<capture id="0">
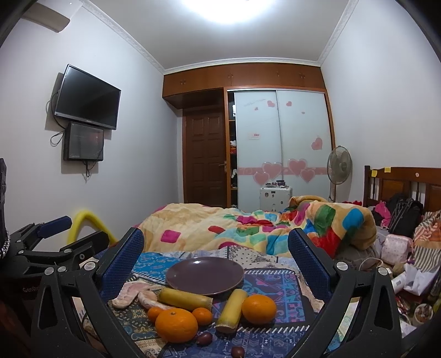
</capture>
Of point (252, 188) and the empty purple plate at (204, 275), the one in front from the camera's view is the empty purple plate at (204, 275).
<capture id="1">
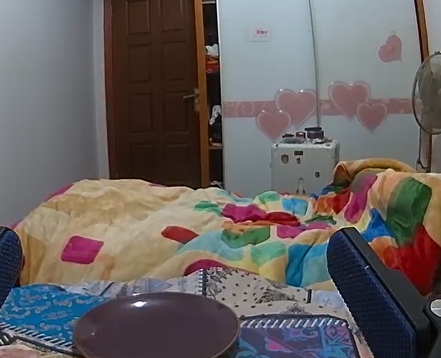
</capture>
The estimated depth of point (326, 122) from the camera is 86.2 inches.
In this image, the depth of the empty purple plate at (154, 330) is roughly 16.6 inches.
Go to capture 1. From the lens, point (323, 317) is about 17.2 inches away.
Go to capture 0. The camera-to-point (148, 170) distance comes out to 84.6 inches.
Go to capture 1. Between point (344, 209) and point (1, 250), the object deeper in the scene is point (344, 209).
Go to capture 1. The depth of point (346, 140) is 86.1 inches.
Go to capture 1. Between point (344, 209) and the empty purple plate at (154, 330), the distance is 32.4 inches.
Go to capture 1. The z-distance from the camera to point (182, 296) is 19.5 inches.
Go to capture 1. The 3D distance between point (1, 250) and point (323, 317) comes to 17.0 inches.
